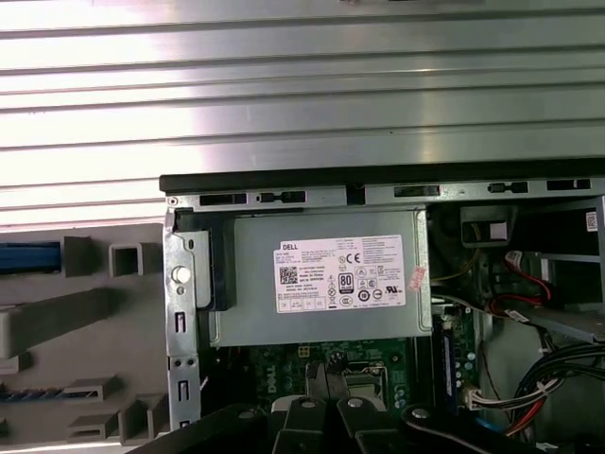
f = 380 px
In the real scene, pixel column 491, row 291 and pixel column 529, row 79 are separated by 22.7 cm, point to point.
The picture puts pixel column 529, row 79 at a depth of 39.0 cm.
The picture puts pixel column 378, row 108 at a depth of 38.6 cm.
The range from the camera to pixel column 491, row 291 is 36.6 cm.
